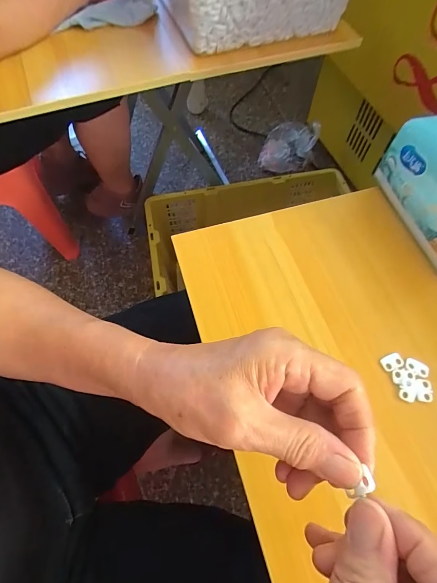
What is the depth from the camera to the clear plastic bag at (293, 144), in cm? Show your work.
Edges: (259, 167), (319, 124)
Actual span across the line of sight ~ 25.0 cm
Apparent span = sqrt((319 - 259)**2 + (167 - 124)**2) = 74 px
Focal length ~ 320 px
Distance from the camera = focal length * actual span / apparent span = 320 * 25.0 / 74 = 108.1 cm
